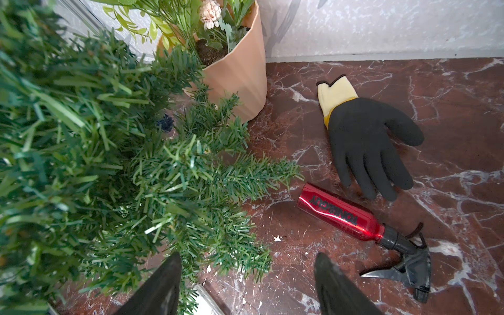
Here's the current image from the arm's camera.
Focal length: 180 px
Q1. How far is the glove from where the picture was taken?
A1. 30.0 centimeters.

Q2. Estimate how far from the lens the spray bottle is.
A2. 26.5 centimeters.

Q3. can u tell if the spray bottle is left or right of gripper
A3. Right.

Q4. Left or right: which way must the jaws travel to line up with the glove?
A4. Right.

